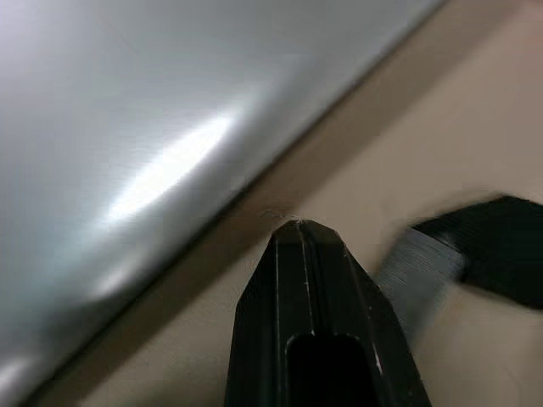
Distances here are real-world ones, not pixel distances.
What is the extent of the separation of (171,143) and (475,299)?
9.8 cm

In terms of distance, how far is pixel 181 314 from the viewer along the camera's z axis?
0.311 feet

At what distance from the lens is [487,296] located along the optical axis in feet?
0.30

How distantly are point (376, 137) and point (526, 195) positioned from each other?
0.05 meters

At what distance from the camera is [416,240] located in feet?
0.32

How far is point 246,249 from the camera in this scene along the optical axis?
97mm

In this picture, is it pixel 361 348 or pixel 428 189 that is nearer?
pixel 361 348

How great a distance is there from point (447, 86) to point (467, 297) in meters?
0.07

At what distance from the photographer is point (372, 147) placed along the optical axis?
11.1 centimetres

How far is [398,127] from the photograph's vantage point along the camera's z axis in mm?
112

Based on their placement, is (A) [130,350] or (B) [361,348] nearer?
(B) [361,348]

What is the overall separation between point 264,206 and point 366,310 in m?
0.05

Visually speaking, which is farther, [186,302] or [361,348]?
[186,302]

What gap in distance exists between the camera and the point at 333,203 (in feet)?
0.34

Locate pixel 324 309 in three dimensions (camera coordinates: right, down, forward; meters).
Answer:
(0.010, 0.020, 0.062)

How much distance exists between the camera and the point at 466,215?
0.10 m

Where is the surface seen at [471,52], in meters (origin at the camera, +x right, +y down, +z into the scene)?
(0.072, -0.054, 0.117)

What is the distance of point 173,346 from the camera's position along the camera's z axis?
0.306ft

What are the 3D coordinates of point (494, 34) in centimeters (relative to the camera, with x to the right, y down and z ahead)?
(8.2, -6.2, 12.0)
